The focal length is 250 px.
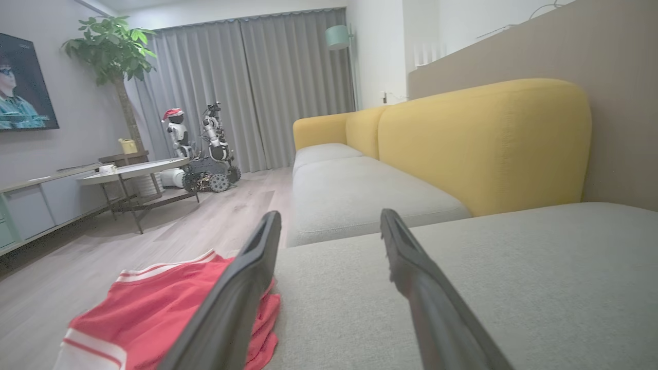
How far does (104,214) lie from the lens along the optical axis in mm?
2417

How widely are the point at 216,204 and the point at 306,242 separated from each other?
72.29 inches

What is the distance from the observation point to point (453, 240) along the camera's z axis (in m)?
0.476

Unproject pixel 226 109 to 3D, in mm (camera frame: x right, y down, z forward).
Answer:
(-1432, -1223, 3506)

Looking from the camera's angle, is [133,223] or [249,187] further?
[249,187]

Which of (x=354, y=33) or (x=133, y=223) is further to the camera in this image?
(x=354, y=33)

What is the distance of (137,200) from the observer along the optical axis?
2698 millimetres

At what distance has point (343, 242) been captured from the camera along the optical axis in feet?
1.791

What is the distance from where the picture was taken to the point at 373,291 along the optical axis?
36.6 cm

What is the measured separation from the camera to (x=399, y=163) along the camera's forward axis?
138.5 centimetres

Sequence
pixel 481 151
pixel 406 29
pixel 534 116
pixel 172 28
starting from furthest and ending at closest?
1. pixel 172 28
2. pixel 406 29
3. pixel 481 151
4. pixel 534 116

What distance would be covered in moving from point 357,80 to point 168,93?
8.417 ft

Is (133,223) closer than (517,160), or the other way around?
(517,160)

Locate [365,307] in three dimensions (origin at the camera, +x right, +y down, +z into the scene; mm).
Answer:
(50, 151, 339)

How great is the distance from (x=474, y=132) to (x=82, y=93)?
343.6 cm

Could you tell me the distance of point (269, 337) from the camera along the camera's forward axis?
0.303 meters

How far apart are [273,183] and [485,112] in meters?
2.388

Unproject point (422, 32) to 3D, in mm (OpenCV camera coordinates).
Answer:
(683, -1196, 1794)

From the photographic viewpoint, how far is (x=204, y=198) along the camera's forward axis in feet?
8.341

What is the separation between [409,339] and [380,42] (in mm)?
2575

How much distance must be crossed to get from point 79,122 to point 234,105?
1.705 metres

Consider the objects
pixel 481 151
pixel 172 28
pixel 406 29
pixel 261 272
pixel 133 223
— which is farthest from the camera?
pixel 172 28

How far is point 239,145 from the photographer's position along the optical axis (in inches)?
143.34
